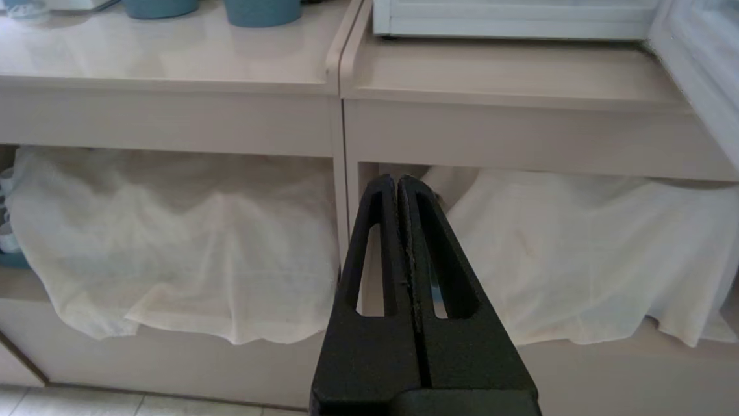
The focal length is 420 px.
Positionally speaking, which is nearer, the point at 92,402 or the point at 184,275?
the point at 184,275

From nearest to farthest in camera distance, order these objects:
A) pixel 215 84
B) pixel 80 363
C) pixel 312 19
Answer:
pixel 215 84 → pixel 312 19 → pixel 80 363

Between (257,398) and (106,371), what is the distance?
0.375 metres

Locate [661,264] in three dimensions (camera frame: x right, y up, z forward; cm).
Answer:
(49.9, -9.6, 72.3)

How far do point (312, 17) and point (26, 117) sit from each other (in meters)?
0.424

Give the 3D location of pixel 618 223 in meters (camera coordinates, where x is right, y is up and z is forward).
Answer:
(0.407, -0.024, 0.691)

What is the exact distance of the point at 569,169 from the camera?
522 millimetres

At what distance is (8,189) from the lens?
0.886 m

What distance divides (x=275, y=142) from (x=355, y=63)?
0.146 meters

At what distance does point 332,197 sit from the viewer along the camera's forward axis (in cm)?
80.3

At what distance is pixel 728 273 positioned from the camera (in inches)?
29.83

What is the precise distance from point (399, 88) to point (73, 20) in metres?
0.583

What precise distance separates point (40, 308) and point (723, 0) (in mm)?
1211

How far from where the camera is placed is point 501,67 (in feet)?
1.679

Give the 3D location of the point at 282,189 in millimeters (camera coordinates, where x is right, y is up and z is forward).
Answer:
(-164, 36, 797)

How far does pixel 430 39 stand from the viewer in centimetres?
57.7

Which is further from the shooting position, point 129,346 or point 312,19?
point 129,346

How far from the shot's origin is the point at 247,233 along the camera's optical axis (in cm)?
77.9

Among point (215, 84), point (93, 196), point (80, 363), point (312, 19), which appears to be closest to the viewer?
point (215, 84)

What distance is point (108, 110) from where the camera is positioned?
529 millimetres

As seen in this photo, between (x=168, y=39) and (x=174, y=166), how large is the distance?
1.005ft

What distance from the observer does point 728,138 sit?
343mm

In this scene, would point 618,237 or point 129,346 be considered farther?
point 129,346
